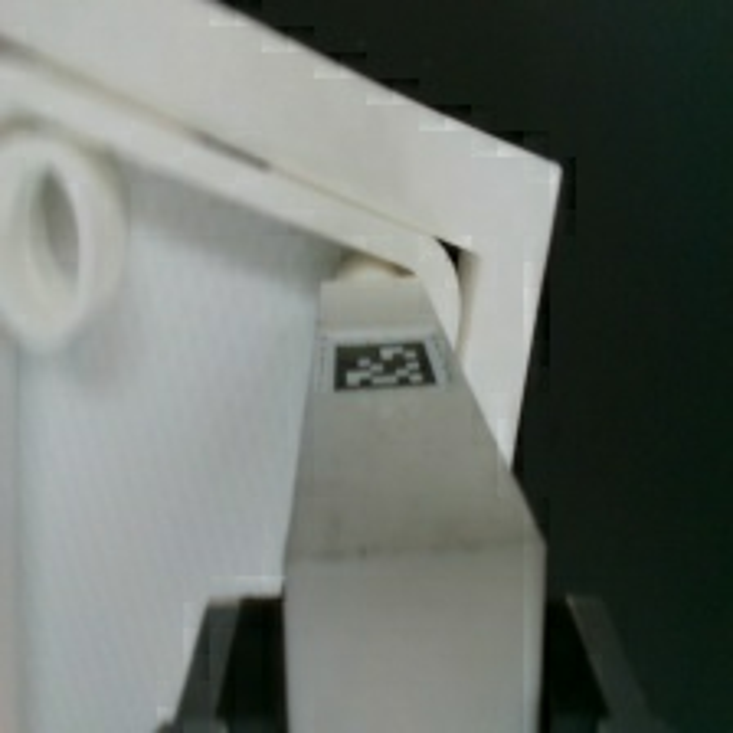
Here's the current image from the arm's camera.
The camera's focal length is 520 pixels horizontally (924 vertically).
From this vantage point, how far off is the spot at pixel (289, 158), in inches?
6.3 inches
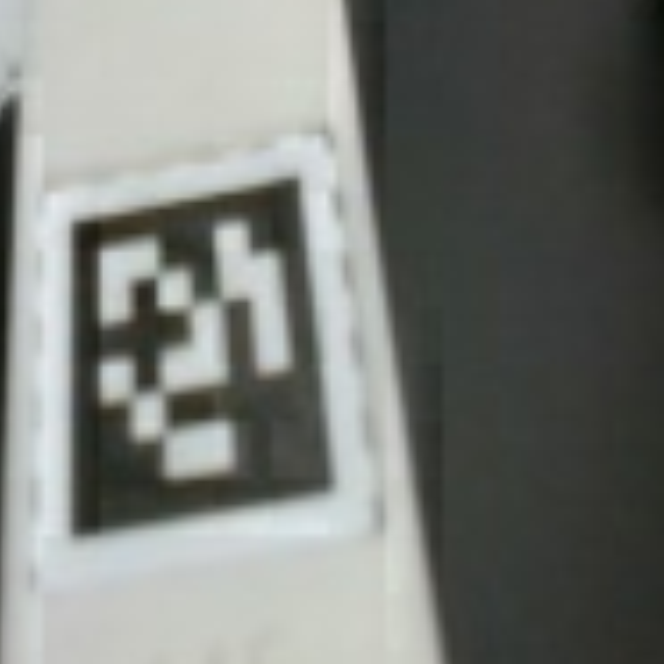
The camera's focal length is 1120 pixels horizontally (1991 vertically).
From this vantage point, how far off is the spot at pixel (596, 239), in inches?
5.3 inches
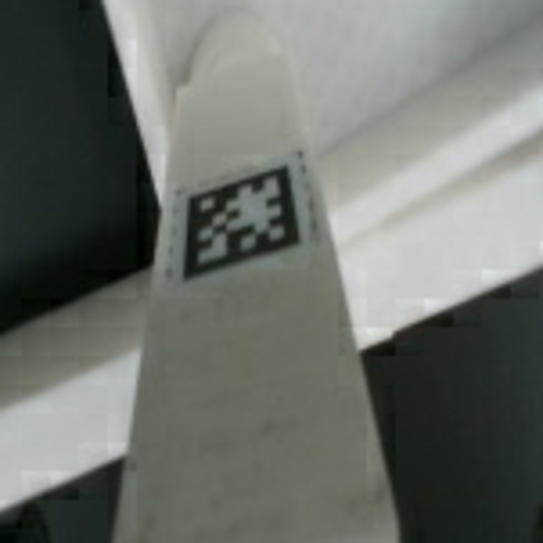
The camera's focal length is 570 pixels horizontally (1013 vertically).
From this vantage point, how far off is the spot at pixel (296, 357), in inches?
3.0 inches
